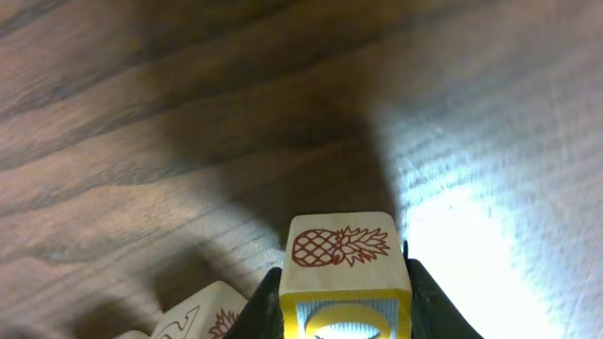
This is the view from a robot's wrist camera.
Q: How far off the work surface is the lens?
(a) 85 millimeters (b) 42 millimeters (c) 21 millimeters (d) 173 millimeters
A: a
